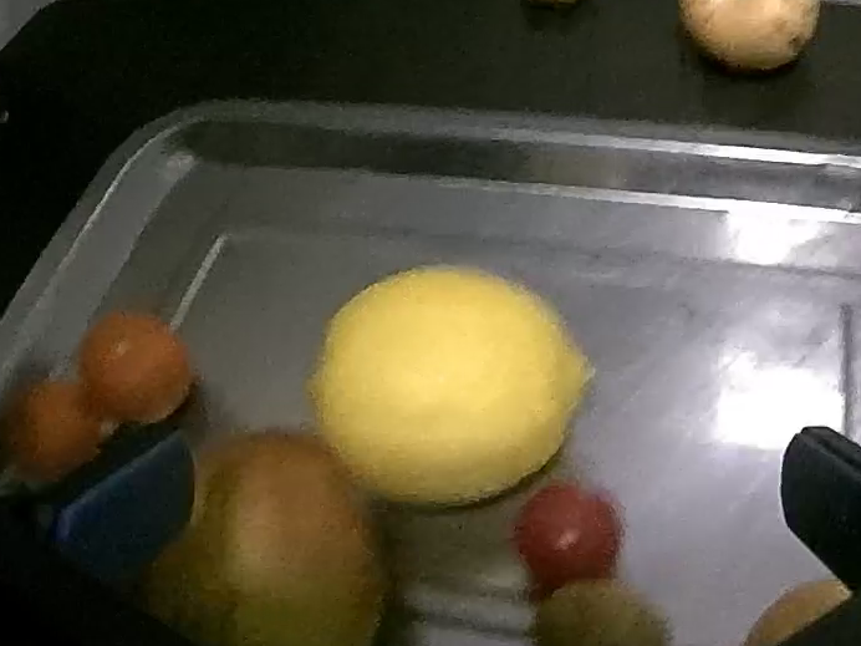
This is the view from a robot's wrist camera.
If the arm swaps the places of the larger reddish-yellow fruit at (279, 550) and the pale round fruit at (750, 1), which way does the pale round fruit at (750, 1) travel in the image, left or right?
left
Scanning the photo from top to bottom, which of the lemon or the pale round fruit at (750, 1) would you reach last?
the lemon
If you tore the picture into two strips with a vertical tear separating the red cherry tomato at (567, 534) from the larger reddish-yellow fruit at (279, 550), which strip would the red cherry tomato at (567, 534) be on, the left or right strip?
right
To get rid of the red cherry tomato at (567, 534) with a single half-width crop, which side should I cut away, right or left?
right
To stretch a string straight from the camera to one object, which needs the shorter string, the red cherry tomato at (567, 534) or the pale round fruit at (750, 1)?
the red cherry tomato
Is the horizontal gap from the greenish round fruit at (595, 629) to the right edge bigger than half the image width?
no
